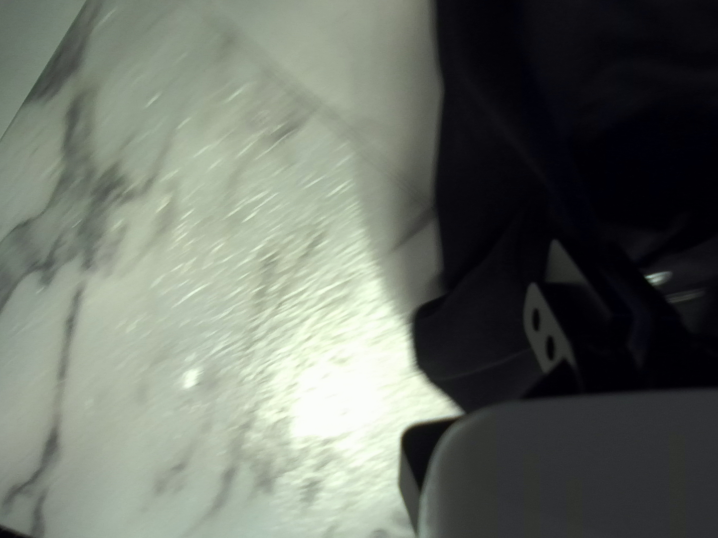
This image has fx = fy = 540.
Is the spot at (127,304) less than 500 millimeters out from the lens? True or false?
True.
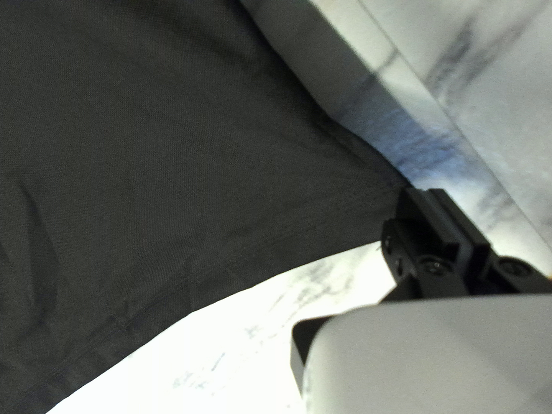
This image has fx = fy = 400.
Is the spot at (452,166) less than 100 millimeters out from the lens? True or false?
False.
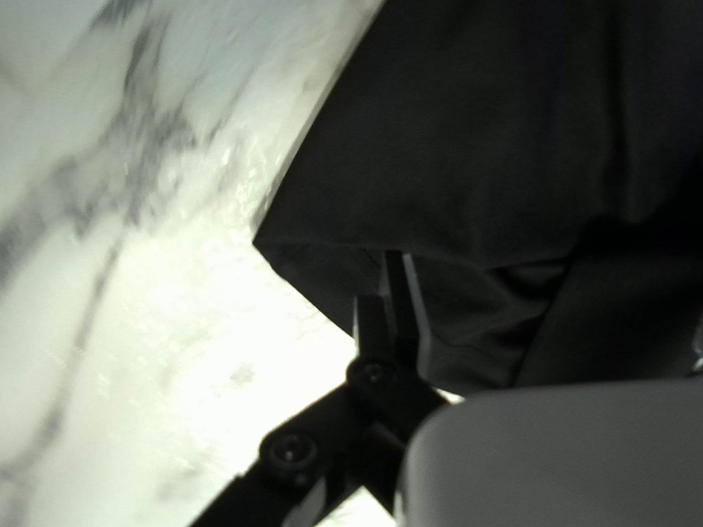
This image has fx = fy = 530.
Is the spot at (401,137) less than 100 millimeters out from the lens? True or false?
False.
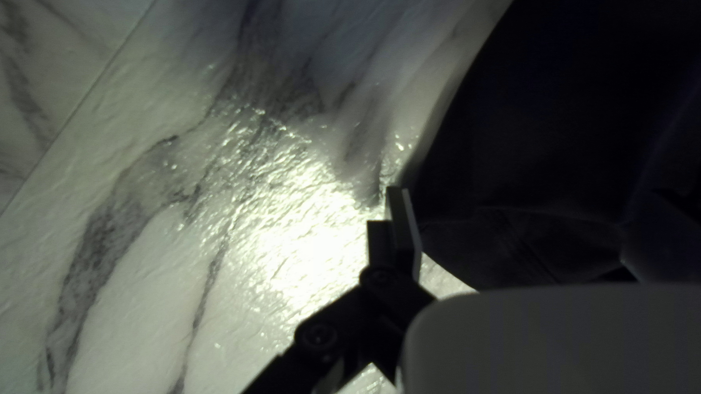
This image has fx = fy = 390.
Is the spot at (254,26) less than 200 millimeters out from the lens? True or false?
True.
